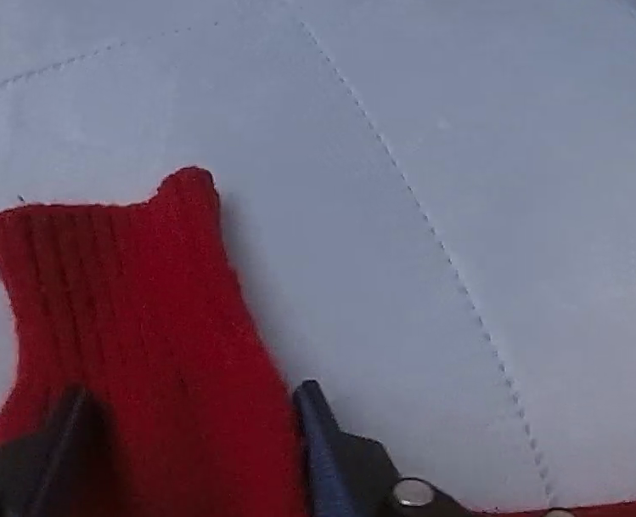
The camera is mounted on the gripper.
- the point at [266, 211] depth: 15.1 cm
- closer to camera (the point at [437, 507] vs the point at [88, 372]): the point at [437, 507]
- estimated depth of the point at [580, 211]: 18.2 cm
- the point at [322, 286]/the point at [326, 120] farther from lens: the point at [326, 120]
